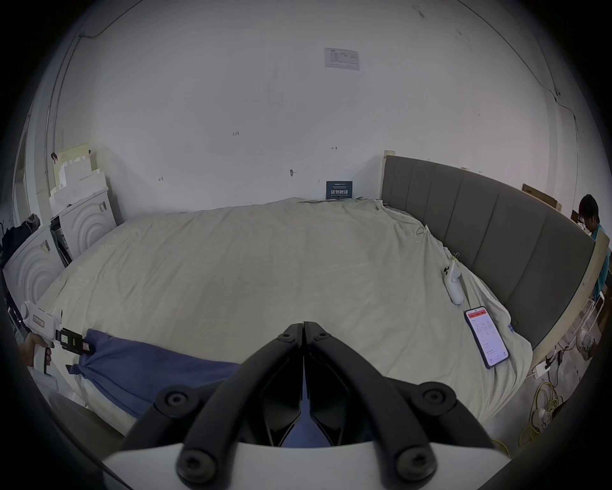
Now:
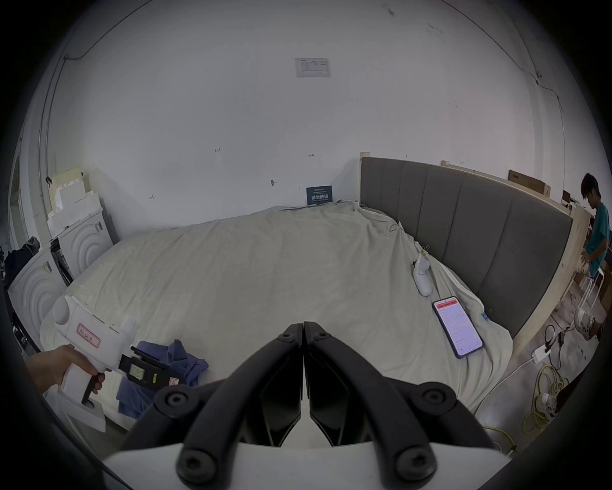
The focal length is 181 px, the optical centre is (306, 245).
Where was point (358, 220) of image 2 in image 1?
[383, 220]
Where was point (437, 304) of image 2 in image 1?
[468, 314]
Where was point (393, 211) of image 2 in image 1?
[419, 213]
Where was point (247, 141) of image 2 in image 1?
[269, 127]
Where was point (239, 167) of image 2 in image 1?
[258, 154]
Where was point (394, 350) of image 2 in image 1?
[432, 360]
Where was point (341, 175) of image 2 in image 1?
[362, 172]
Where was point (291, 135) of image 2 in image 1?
[315, 125]
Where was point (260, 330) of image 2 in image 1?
hidden
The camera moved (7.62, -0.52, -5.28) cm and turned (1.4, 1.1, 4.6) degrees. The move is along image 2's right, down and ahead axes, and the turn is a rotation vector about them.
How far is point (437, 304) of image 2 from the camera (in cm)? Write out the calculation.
Same point in image 1: (468, 314)
Lens distortion: too large to triangulate
Depth ≈ 35.8 cm
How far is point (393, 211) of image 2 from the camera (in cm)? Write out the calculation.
Same point in image 1: (419, 213)
Lens distortion: too large to triangulate
Depth ≈ 74.1 cm
